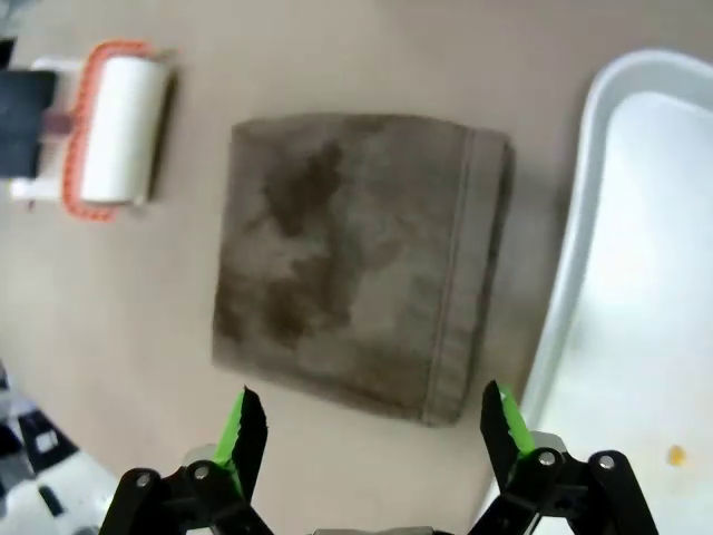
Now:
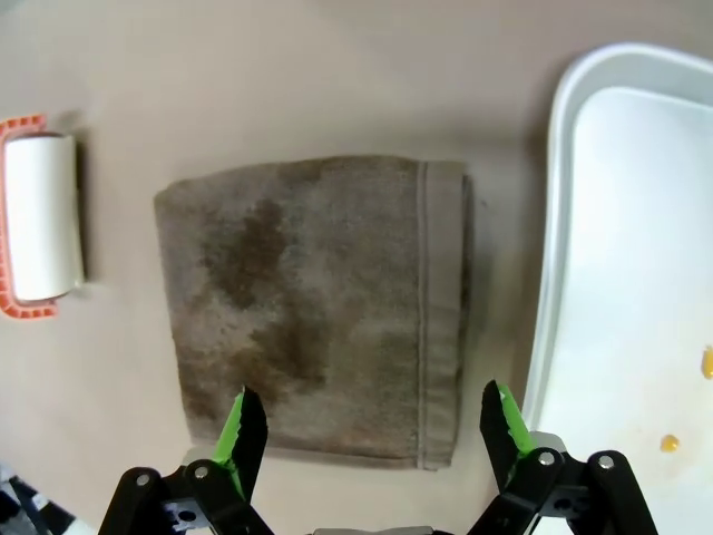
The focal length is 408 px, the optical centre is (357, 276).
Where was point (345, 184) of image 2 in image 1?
[402, 137]
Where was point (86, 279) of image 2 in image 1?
[149, 197]
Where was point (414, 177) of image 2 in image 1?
[463, 139]
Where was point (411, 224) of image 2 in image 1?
[454, 179]
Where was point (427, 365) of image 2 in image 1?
[448, 314]
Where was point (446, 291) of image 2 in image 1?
[476, 245]
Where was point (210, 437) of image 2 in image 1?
[229, 361]
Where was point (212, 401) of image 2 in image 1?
[240, 324]
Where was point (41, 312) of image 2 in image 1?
[100, 216]
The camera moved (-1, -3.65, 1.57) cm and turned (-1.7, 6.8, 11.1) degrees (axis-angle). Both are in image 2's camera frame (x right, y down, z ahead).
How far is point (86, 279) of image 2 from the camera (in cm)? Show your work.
Same point in image 1: (149, 197)
Lens distortion: too large to triangulate
Depth by eye: about 25.4 cm
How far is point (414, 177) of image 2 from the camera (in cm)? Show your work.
Same point in image 1: (463, 139)
Lens distortion: too large to triangulate
Depth by eye: about 17.4 cm
